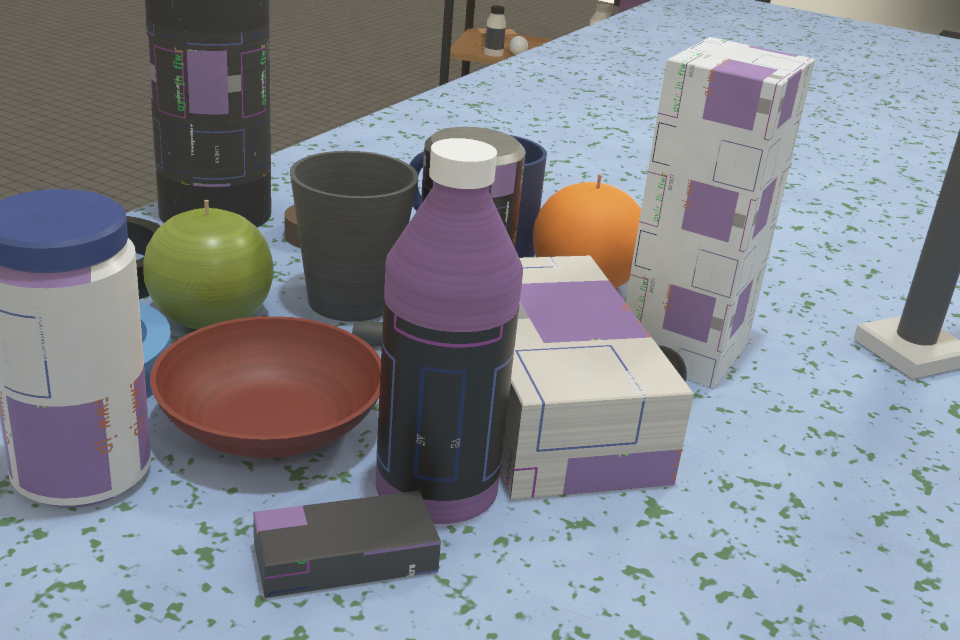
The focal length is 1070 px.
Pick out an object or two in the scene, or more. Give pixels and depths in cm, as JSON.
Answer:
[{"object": "bottle", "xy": [449, 340], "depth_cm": 49.6}, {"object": "box", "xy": [344, 543], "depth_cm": 49.9}]

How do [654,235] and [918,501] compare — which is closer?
[918,501]

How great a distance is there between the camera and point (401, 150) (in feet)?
3.352

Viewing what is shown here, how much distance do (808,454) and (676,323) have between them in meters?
0.115

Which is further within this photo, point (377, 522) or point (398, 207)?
point (398, 207)

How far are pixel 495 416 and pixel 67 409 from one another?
0.203 metres

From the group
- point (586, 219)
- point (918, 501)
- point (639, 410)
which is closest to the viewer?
point (639, 410)

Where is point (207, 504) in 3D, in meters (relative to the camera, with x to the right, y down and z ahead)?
(-0.139, 0.094, 0.546)

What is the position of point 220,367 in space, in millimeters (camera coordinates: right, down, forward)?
(-154, 28, 635)

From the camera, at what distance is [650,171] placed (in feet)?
2.133

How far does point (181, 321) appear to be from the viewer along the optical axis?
2.214 ft

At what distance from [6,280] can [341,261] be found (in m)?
0.254

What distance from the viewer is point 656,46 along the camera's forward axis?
1.460 m

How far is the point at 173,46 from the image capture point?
2.479 ft

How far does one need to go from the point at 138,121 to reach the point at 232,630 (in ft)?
9.792

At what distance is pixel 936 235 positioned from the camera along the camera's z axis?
70.0cm

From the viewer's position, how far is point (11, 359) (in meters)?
0.490

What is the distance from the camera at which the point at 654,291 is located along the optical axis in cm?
68.1
